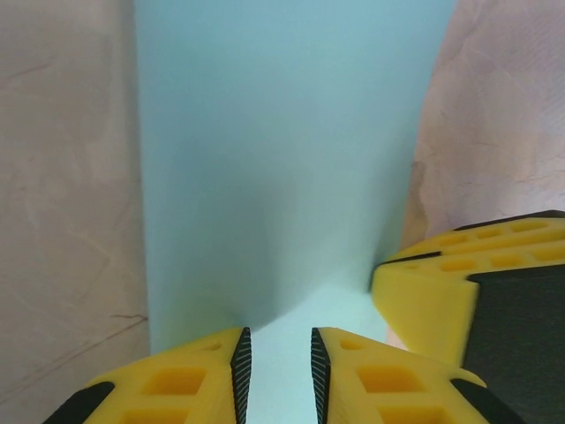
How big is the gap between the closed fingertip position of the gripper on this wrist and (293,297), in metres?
0.017

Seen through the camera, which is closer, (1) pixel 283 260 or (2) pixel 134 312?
(2) pixel 134 312

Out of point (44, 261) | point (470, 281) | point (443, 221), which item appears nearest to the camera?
point (44, 261)

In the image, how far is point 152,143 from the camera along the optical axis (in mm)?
70

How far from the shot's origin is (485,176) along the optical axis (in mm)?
154

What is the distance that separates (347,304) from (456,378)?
61mm

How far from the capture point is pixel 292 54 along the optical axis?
8.2 cm

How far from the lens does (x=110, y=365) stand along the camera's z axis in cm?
7.9

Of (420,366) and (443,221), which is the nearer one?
(420,366)

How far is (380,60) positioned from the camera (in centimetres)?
9.9

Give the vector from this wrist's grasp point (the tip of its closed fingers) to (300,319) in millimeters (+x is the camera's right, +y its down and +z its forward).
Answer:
(7, -1, 18)

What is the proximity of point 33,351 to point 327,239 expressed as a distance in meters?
0.078

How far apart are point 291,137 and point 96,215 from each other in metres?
0.049

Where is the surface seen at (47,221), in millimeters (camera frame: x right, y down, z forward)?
(-43, 2, 64)

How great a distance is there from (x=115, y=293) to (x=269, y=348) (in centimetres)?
5.2

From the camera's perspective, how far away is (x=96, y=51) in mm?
61

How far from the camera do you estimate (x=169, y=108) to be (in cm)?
7.0

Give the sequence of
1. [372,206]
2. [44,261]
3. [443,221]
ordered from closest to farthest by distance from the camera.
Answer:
[44,261] → [372,206] → [443,221]

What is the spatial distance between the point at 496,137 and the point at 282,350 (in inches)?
5.04

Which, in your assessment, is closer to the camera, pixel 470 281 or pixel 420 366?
pixel 420 366

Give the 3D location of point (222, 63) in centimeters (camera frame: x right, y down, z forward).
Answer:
(-1.2, -3.2, 7.4)

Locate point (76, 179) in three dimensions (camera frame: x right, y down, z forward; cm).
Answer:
(-3.8, -0.6, 6.5)

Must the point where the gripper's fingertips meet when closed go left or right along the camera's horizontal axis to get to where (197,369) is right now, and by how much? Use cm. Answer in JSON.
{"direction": "left", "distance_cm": 1.7}

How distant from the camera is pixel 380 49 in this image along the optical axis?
0.319 feet

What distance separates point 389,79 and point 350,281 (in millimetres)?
66

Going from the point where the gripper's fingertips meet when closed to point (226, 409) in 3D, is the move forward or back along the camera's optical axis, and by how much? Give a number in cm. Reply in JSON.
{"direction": "back", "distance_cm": 3.2}

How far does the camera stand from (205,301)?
0.089 meters
